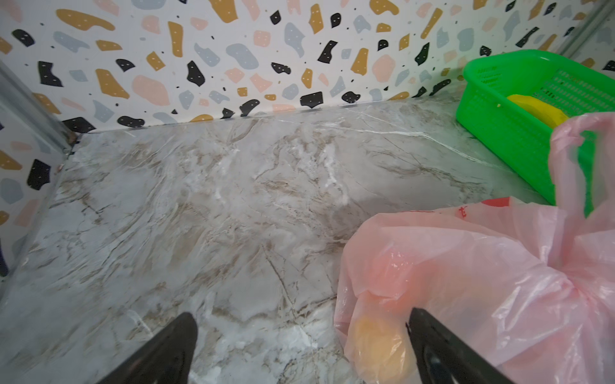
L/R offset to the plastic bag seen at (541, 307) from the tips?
6.3 in right.

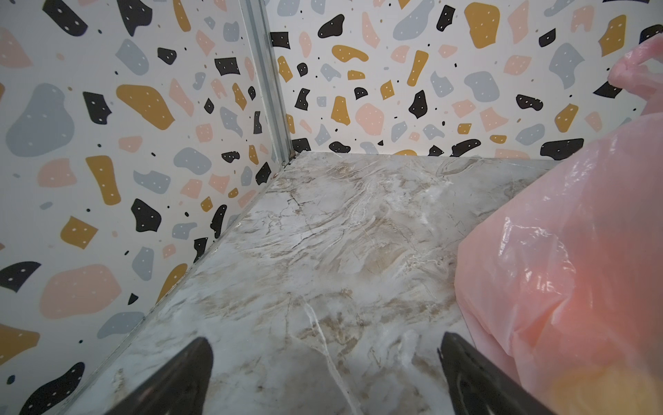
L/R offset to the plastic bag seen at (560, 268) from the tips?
5.9 in right.

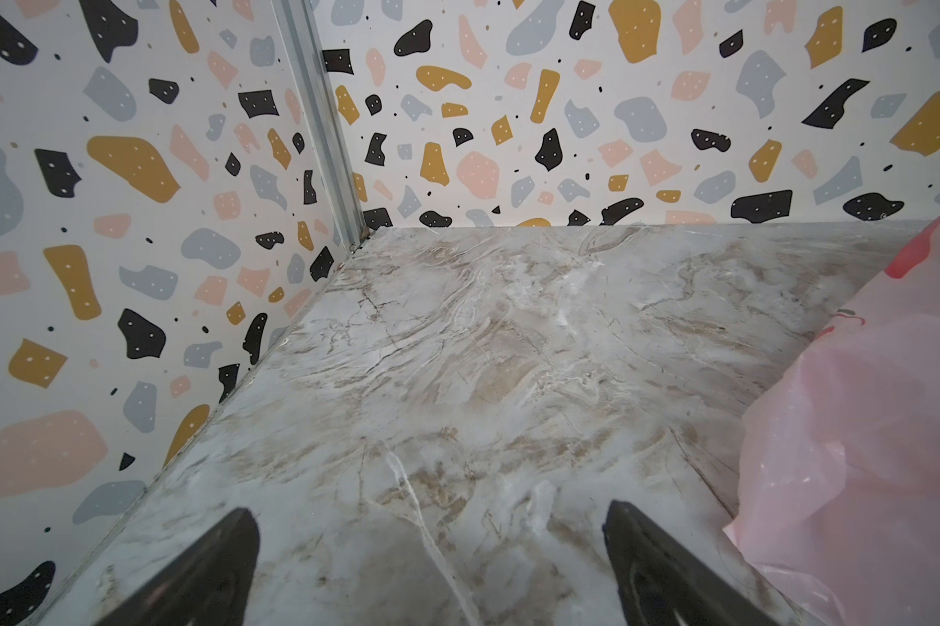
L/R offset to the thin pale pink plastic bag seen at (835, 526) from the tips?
7.4 in right.

